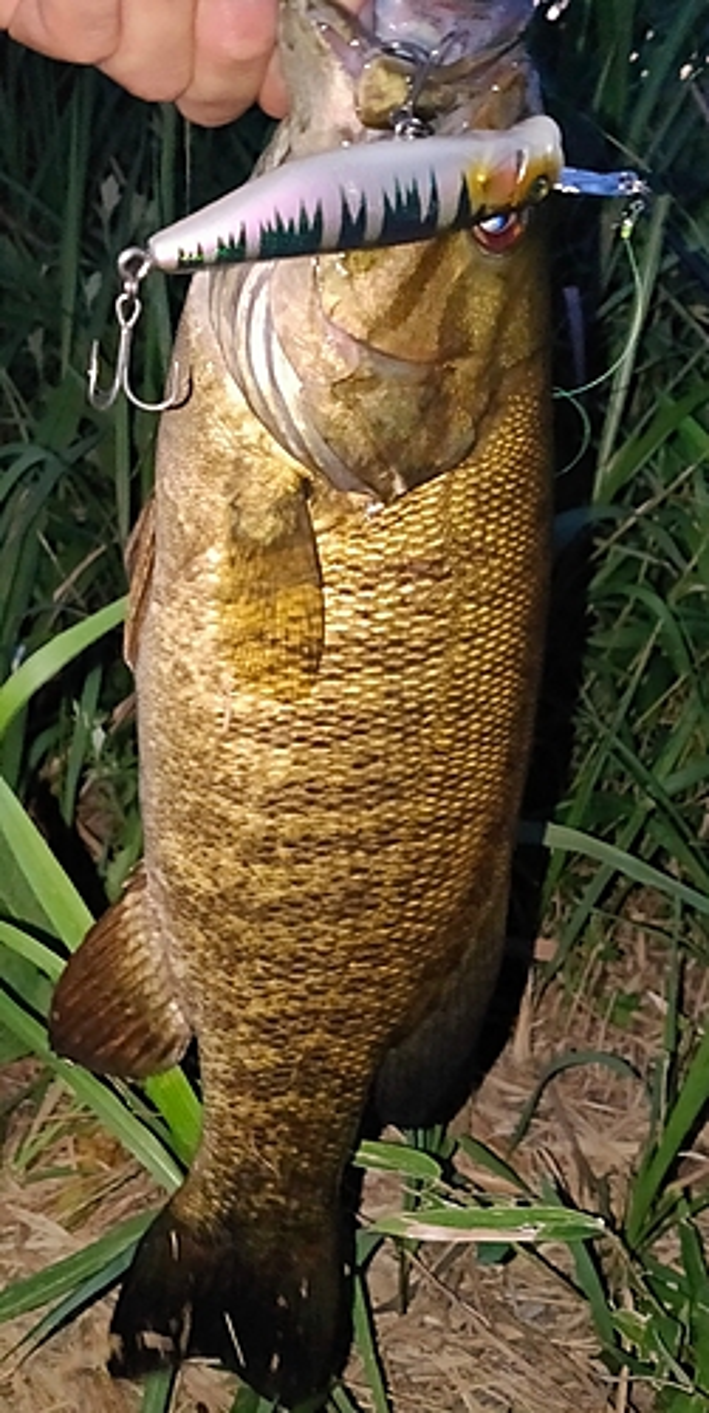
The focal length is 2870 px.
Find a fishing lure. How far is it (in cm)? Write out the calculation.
Position in the image: (360, 213)
Opposite edges: (122, 286), (631, 173)
Size in pixels = sqrt((631 - 122)**2 + (286 - 173)**2) = 521 px
Actual size ~ 12.5 cm
Depth = focal length * actual size / size in pixels = 2870 * 12.5 / 521 = 68.9 cm
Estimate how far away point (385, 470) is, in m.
0.814
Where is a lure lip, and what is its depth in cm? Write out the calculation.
Position in the image: (603, 185)
Opposite edges: (557, 182), (651, 190)
Size in pixels = sqrt((651 - 557)**2 + (190 - 182)**2) = 94 px
Actual size ~ 2.6 cm
Depth = focal length * actual size / size in pixels = 2870 * 2.6 / 94 = 79.4 cm
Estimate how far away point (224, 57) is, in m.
0.830
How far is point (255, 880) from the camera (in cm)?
91.1
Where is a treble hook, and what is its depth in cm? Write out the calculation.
Position in the image: (125, 340)
Opposite edges: (128, 399), (131, 247)
Size in pixels = sqrt((131 - 128)**2 + (399 - 247)**2) = 152 px
Actual size ~ 3.9 cm
Depth = focal length * actual size / size in pixels = 2870 * 3.9 / 152 = 73.6 cm
